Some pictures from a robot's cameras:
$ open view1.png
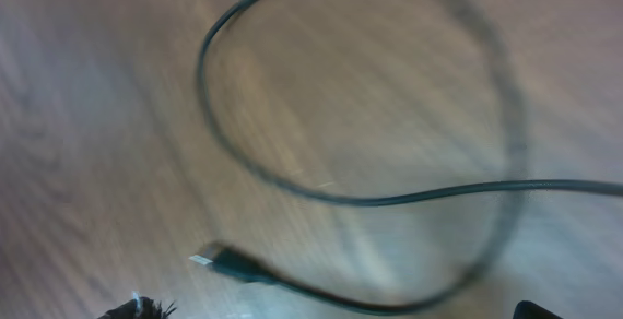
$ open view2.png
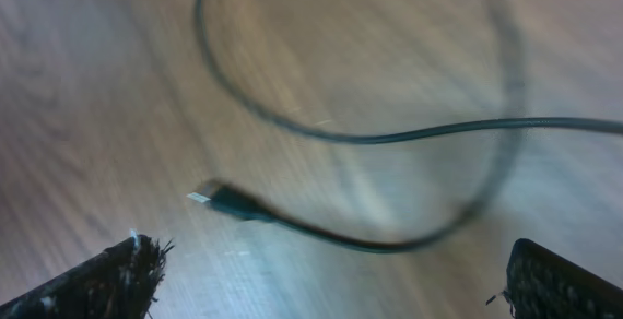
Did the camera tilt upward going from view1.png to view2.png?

no

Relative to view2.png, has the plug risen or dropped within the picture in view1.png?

dropped

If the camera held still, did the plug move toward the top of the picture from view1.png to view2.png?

yes

